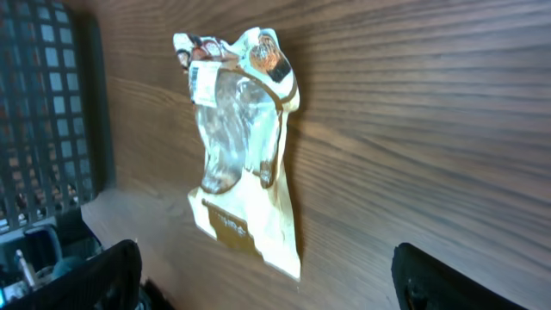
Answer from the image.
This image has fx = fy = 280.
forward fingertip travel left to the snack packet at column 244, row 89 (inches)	6
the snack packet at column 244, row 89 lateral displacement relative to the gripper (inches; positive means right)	-1
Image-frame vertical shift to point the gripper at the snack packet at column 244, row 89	up
